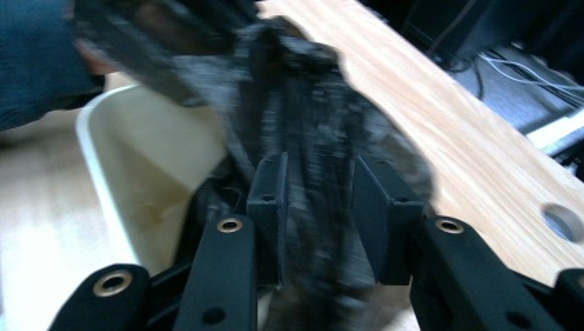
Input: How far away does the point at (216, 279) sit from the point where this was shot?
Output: 5 cm.
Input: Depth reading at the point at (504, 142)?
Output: 41 cm.
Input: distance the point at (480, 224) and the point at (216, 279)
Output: 35 cm.
